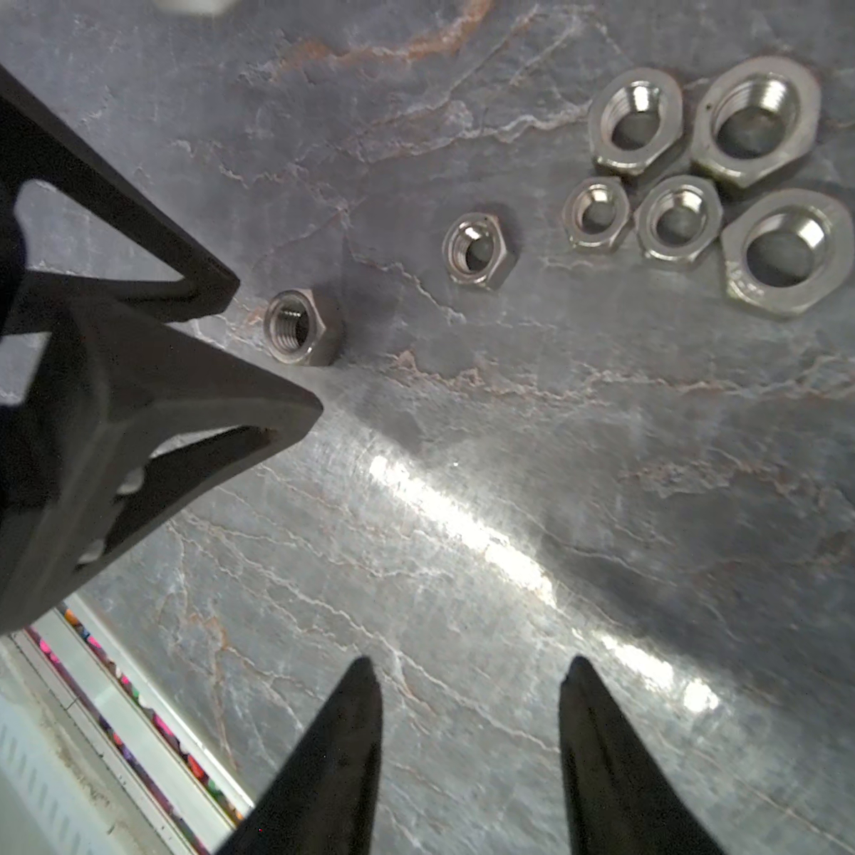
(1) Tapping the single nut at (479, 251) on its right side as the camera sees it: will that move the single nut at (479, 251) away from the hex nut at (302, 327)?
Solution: no
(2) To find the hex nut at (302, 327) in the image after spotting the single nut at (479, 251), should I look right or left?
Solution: left
